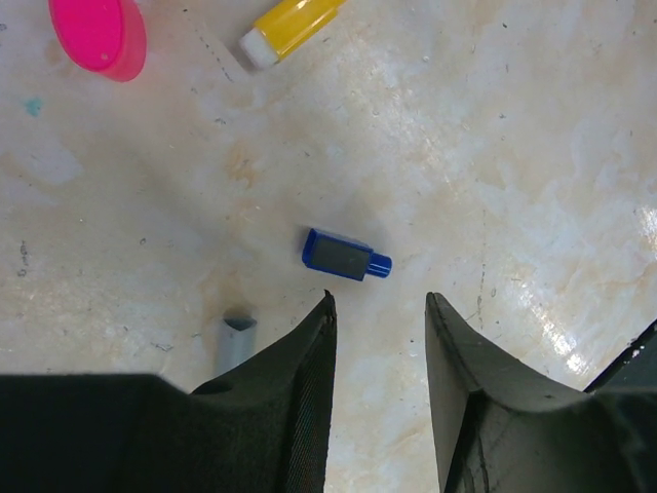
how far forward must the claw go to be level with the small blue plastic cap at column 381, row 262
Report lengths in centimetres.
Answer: 2.6 cm.
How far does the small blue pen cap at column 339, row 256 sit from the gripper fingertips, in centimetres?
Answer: 2.6 cm.
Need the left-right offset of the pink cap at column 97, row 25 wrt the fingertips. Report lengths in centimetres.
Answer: 6.8 cm to the left.
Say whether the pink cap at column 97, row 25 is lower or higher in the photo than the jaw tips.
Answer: Higher.
